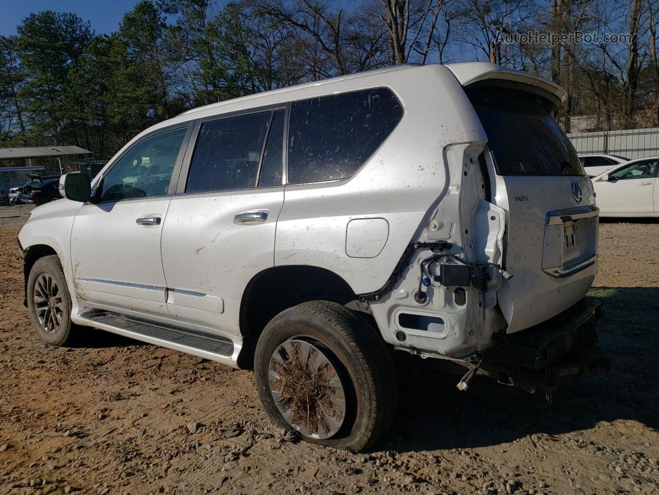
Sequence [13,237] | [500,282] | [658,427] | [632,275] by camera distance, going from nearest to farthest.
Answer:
[500,282]
[658,427]
[632,275]
[13,237]

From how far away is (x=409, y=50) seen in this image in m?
28.4

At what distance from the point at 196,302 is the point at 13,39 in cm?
6662

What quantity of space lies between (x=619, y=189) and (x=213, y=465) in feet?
38.5

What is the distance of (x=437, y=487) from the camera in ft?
8.74

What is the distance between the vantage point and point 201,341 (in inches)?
145

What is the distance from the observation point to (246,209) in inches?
130

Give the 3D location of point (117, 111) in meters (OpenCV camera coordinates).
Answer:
(-18.78, -12.04, 48.60)

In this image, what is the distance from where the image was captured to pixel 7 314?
6318 mm

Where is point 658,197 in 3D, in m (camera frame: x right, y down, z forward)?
(6.89, -1.05, 11.53)

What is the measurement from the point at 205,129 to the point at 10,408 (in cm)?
234

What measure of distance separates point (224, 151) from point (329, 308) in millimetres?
1435

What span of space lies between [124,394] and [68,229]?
1.53 meters

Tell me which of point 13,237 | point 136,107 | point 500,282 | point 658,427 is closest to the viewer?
point 500,282

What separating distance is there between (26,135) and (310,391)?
198 ft

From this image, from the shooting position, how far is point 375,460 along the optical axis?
9.58 ft

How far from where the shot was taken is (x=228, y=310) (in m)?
3.41

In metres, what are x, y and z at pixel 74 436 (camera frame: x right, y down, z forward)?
(-1.54, 1.14, 3.30)

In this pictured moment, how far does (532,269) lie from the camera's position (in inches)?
107

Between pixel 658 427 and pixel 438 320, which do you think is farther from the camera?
pixel 658 427

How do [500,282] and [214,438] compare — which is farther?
[214,438]

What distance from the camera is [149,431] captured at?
3.34 metres

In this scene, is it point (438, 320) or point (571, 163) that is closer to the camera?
point (438, 320)
